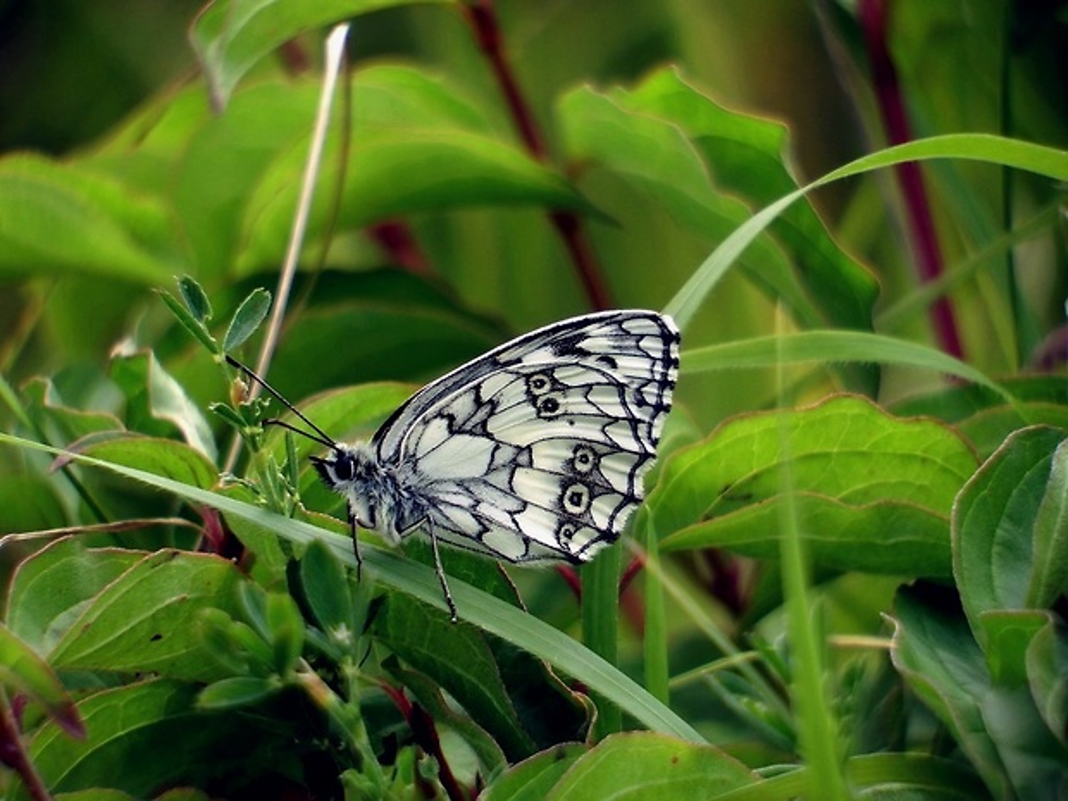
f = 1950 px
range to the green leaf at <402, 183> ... 197 mm.
